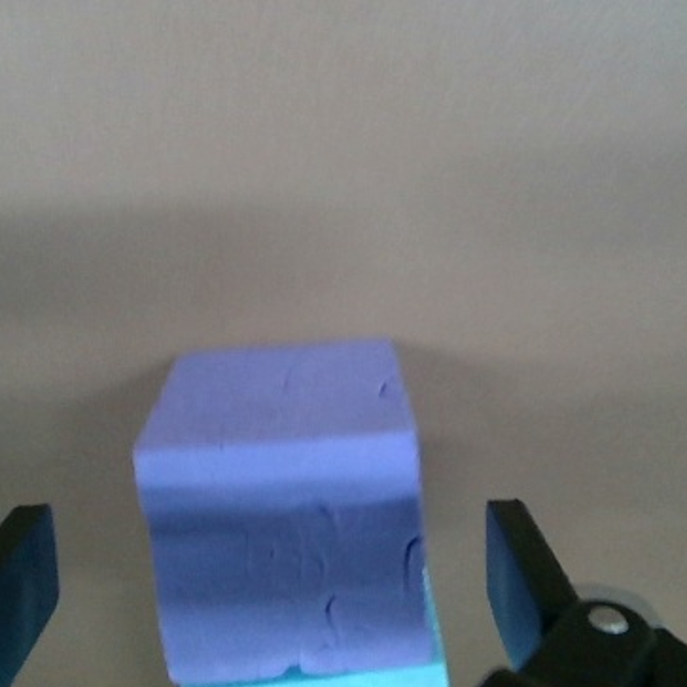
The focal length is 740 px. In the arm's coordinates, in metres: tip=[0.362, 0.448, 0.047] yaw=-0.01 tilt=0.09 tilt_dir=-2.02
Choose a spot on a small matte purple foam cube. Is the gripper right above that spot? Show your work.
Small matte purple foam cube: at (277, 451)
Where the gripper would land: (274, 511)
Offset right in the image ≈ 0.003 m
Offset up in the image ≈ 0.023 m
Image right, in the arm's axes = (cos(yaw), sin(yaw)) = (cos(-0.01), sin(-0.01)) = (1.000, -0.010)
Image up, in the arm's axes = (-sin(yaw), cos(yaw)) = (0.010, 1.000)
Move = offset right · image right + offset up · image up = 0.003 · (1.000, -0.010) + 0.023 · (0.010, 1.000) = (0.003, 0.023) m
New position = tip + move = (0.362, 0.448) + (0.003, 0.023) = (0.365, 0.471) m
Length of the move = √(0.003² + 0.023²) = 0.023 m
Lined up (within 0.02 m)? 0.023 ≥ 0.02, so no
